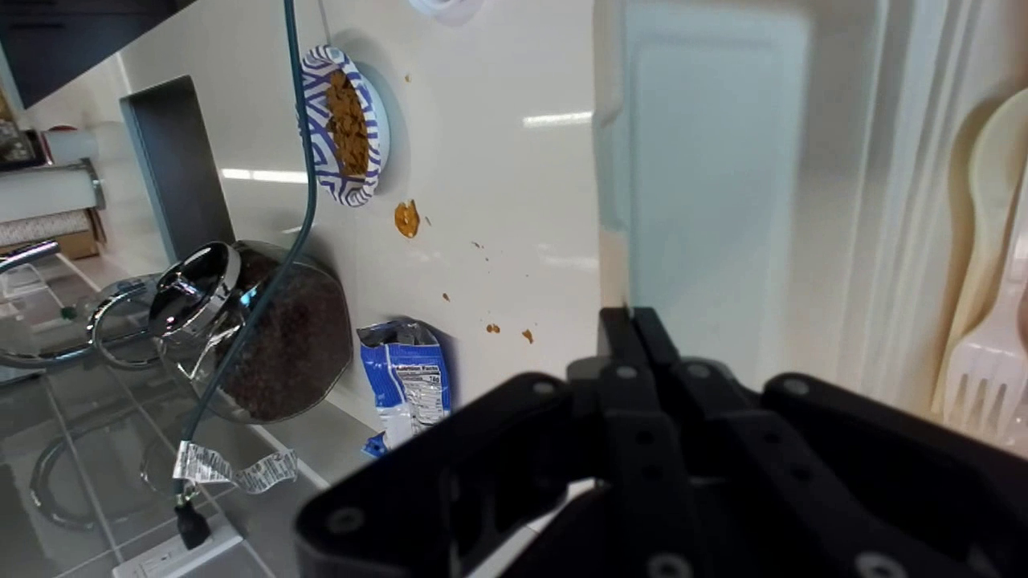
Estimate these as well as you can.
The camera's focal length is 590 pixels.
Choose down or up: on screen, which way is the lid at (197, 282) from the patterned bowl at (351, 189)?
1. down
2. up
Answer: 1.
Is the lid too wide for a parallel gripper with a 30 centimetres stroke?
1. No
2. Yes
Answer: 1.
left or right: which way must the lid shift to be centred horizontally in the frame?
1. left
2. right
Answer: 2.
